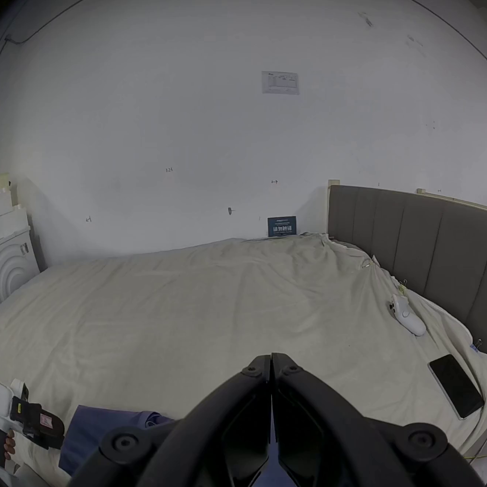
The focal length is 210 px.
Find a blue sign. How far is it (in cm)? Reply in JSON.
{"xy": [278, 226], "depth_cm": 126.0}
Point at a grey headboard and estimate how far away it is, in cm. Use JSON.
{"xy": [455, 242], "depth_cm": 38.1}
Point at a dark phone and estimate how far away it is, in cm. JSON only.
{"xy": [445, 371], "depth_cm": 29.4}
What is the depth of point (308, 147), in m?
1.108
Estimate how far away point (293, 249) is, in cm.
94.6
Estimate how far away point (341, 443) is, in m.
0.042
